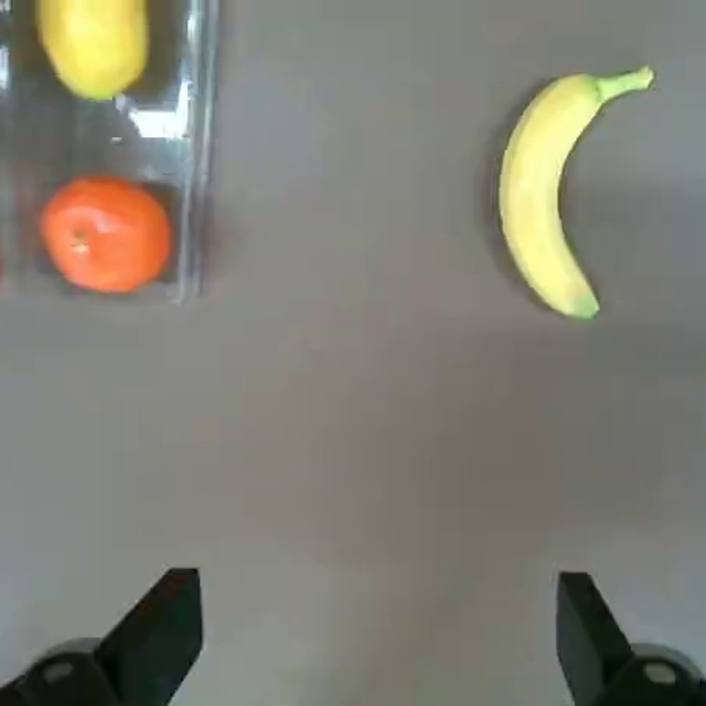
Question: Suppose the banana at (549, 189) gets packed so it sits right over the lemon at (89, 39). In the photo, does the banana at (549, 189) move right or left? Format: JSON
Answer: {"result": "left"}

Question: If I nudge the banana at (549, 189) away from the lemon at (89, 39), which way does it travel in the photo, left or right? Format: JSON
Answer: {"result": "right"}

